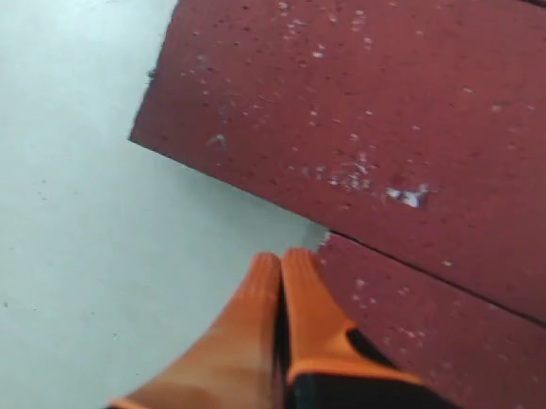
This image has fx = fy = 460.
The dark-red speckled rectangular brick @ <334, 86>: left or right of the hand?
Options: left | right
right
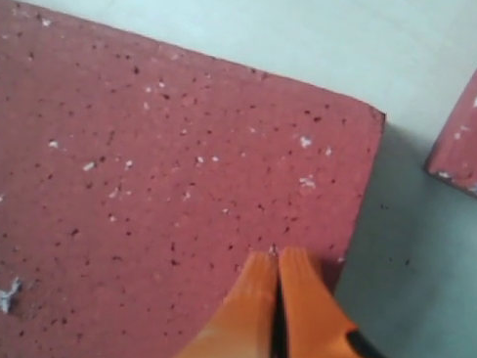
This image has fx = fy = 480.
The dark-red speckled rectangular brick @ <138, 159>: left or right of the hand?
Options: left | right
left
